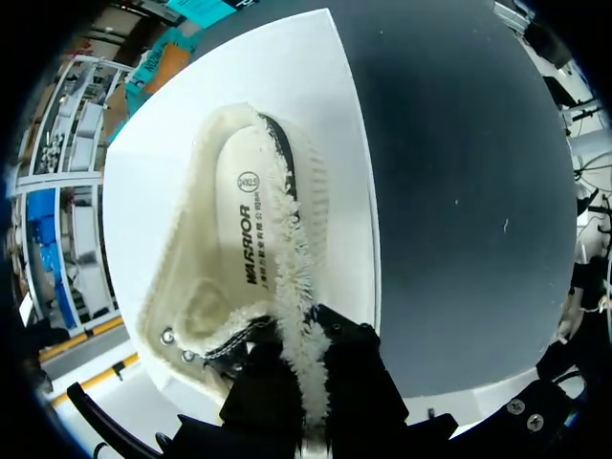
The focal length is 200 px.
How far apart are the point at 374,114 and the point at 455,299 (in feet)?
0.734

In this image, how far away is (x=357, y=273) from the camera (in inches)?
8.25

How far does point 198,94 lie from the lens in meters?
0.240

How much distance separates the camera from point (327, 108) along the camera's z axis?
193 mm

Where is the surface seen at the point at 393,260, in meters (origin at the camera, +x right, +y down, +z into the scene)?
(0.080, 0.025, 0.197)

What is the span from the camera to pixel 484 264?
166 millimetres

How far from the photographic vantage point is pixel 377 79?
0.172 m

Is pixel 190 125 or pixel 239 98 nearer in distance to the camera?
pixel 239 98

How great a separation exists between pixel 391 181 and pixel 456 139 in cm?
9.4

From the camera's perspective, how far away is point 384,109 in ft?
0.580

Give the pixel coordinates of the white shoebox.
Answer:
[331,106]

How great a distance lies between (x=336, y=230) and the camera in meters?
0.210

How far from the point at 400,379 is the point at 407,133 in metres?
0.306

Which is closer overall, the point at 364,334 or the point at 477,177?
the point at 364,334

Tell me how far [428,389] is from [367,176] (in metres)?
0.311

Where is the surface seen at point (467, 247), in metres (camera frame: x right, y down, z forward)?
(0.162, 0.011, 0.171)

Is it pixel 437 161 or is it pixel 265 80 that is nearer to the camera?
pixel 437 161

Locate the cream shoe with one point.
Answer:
(239, 244)

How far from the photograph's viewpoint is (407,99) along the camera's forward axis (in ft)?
0.549
